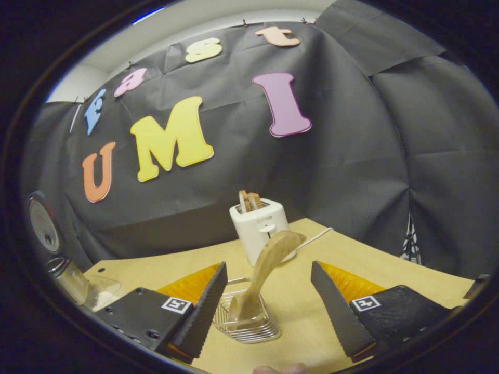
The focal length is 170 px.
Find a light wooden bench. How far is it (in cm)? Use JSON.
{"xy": [154, 275], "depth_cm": 43.6}
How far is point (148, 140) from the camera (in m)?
0.535
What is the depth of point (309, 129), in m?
0.560
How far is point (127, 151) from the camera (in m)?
0.537
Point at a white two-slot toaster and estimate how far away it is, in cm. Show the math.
Pixel: (258, 228)
Endpoints: (238, 237), (286, 218)
Size in pixels = √((286 - 238)² + (237 - 218)²) = 52 px
True size ≈ 12.5 cm
Distance = focal length · true size / size in pixels = 170 · 12.5 / 52 = 40.9 cm
